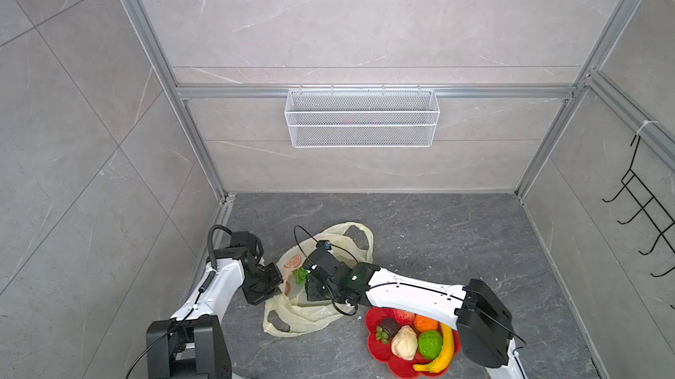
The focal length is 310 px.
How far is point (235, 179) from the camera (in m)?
1.21
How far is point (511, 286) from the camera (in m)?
0.98
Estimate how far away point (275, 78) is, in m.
0.92
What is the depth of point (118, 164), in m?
0.74
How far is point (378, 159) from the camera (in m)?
1.16
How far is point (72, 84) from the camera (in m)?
0.62
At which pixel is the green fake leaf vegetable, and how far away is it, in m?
(430, 341), 0.805 m
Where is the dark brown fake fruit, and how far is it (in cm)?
(391, 325), 84.0 cm
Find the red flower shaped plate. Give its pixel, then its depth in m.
(384, 353), 0.835 m
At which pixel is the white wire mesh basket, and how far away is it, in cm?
(311, 123), 95.2 cm
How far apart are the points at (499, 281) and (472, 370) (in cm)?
29.8
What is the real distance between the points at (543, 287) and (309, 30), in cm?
101.1
